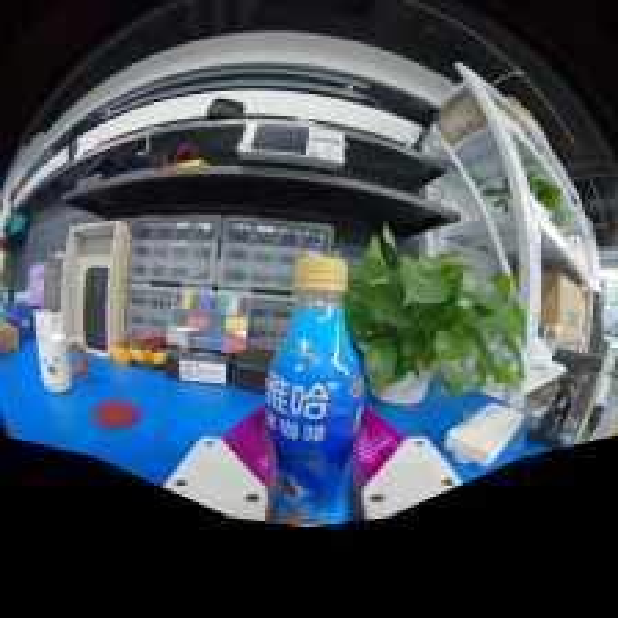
closer one? the white box near <486, 434> / the blue plastic bottle near <313, 401>
1: the white box
2: the blue plastic bottle
2
What's the camera-distance offset of the blue tabletop near <166, 415> beyond the spot at pixel <133, 453>?
1: 220 mm
2: 114 mm
2
Compute the depth of the green potted plant near <420, 310> in camera coordinates.
1: 324 mm
2: 216 mm
1
Quick one: the spot at pixel <304, 241> or the spot at pixel <318, 175>, which is farther out from the camera?
1: the spot at pixel <318, 175>
2: the spot at pixel <304, 241>
2
